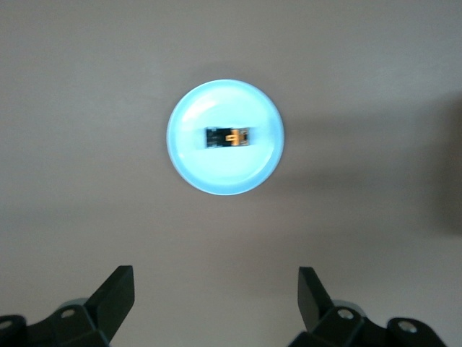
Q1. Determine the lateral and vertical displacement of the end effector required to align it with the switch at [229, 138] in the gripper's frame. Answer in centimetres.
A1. 0.3 right, then 9.7 up

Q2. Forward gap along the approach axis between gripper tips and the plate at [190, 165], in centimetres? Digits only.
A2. 31.6

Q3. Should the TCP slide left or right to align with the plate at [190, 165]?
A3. left

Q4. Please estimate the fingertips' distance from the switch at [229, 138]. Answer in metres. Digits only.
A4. 0.295

